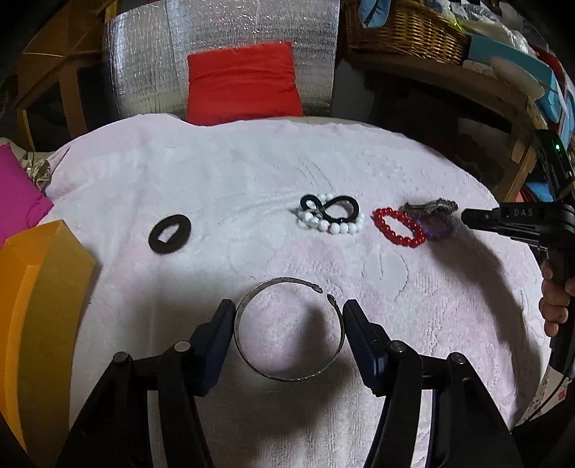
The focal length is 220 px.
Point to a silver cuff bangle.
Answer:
(289, 329)

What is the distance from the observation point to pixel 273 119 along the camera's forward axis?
60.8cm

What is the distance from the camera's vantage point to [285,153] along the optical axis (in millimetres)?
326

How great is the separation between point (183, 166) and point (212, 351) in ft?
1.028

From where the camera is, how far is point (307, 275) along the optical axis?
0.551 ft

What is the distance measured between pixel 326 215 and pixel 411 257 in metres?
0.092

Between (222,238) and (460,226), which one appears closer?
(222,238)

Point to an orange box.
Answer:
(39, 306)

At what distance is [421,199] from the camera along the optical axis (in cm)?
25.8

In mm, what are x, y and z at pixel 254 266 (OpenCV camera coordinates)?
(-25, 15, 172)

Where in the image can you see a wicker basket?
(406,32)

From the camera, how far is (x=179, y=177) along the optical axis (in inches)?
10.94

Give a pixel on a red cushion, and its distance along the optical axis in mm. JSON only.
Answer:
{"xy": [244, 83], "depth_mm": 589}

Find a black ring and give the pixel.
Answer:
[168, 234]

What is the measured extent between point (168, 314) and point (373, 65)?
0.924 metres

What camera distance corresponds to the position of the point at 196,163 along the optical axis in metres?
0.309

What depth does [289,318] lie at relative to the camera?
0.473ft

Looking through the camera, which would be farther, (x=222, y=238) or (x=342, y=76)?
(x=342, y=76)

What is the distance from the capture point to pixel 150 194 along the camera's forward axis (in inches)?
9.84

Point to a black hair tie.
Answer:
[331,208]

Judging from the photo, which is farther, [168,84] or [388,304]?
[168,84]

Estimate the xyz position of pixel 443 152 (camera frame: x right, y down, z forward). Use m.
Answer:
(0.606, -0.364, 0.638)
